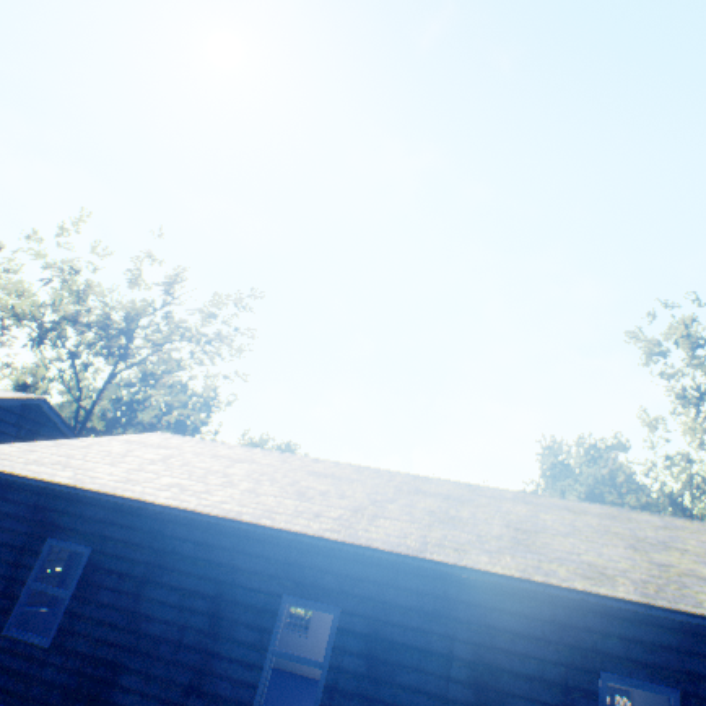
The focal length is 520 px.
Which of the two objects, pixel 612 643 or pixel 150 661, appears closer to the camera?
pixel 612 643

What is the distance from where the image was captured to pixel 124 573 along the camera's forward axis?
34.1 ft

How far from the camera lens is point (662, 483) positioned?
4586 cm

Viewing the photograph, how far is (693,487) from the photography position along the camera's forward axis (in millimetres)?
29765

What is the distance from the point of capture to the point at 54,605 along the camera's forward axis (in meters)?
14.0

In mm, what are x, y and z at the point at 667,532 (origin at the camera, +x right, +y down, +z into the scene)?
(6597, 3711, 10530)

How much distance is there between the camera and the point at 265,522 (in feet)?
28.2

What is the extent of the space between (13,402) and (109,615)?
313 inches

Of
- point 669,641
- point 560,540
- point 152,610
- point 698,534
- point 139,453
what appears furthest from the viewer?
point 139,453

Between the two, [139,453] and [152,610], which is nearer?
[152,610]

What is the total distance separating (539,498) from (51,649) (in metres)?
10.2

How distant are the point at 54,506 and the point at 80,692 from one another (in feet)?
11.0

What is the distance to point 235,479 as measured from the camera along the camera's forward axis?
38.3 feet

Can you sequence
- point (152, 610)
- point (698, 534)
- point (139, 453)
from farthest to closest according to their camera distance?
point (139, 453) > point (698, 534) > point (152, 610)

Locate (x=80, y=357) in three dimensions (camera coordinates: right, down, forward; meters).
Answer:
(-20.61, 0.03, 43.28)

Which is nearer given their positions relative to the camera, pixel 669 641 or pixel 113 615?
pixel 669 641

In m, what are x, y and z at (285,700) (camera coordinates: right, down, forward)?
(-1.53, 8.66, 14.38)

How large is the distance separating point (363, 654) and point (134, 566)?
4531 mm

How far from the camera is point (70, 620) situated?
33.9 ft

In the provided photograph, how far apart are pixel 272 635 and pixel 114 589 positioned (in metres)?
3.17

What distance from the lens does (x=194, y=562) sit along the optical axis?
10.1 m

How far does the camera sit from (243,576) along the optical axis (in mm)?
9698

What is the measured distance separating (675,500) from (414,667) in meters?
45.1
